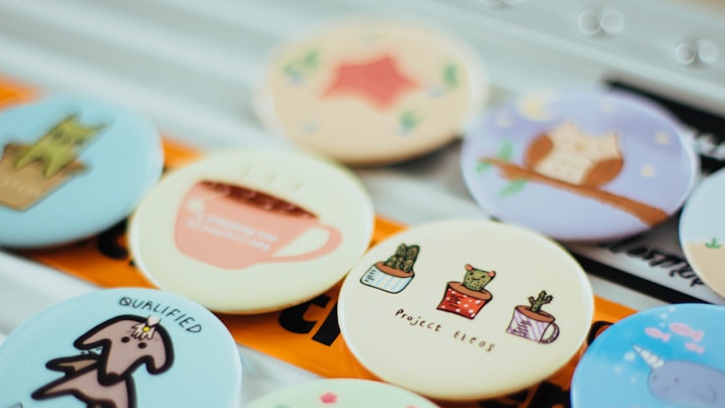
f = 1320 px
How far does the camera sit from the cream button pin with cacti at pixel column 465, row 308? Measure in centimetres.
22.6
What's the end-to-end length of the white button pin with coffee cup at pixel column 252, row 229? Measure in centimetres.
4.5
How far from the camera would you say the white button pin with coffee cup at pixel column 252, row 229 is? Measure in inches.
9.5
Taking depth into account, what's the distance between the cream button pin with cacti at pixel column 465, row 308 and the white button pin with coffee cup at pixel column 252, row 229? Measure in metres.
0.042
